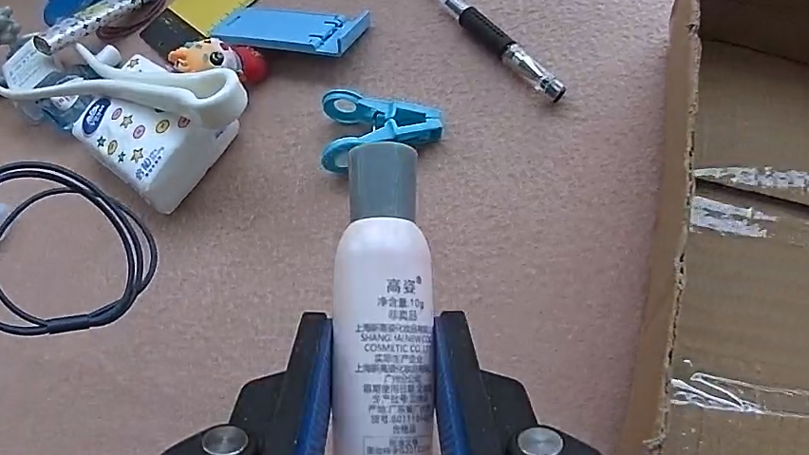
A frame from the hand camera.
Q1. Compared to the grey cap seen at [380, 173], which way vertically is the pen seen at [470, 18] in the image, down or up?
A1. up

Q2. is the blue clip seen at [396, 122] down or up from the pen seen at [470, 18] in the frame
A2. down

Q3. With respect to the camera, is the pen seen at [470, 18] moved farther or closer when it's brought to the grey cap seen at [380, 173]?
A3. closer

